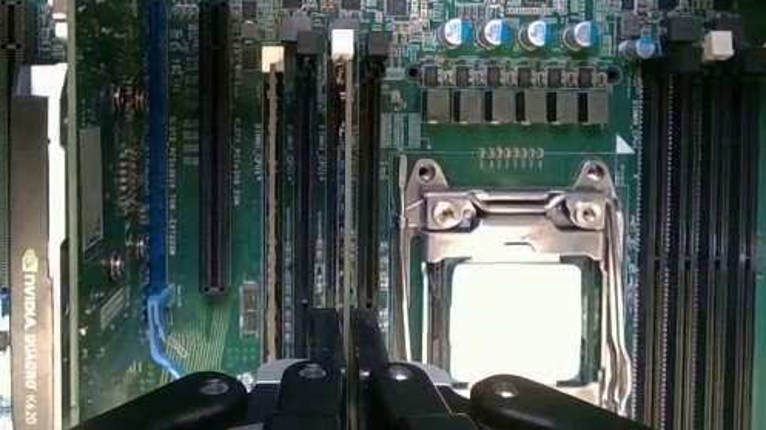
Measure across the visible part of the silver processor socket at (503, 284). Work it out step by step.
Physical span: about 6.5 cm
Edges: (424, 284), (621, 286)
Apparent span = sqrt((621 - 424)^2 + (286 - 284)^2) = 197 px
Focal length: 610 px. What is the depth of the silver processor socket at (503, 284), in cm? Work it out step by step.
Depth = focal length * physical span / apparent span = 610 * 6.5 / 197 = 20.1 cm
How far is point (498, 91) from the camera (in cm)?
19.1
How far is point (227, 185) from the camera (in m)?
0.192
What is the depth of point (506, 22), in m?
0.195
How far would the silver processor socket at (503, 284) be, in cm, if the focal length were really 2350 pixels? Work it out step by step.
Depth = focal length * physical span / apparent span = 2350 * 6.5 / 197 = 77.5 cm
